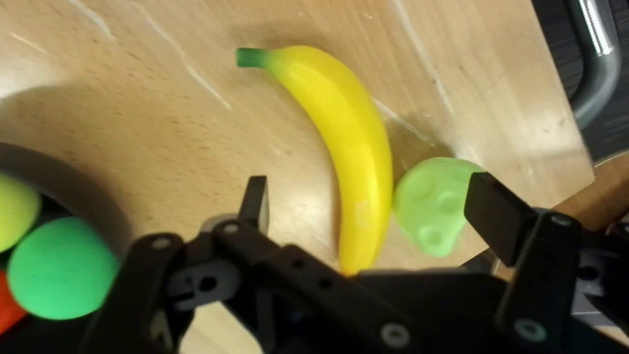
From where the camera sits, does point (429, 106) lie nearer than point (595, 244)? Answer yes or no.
No

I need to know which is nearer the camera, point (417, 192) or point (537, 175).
point (417, 192)

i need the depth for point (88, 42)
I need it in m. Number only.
0.202

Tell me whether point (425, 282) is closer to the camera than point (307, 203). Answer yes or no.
Yes

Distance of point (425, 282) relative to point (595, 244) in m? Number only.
0.062

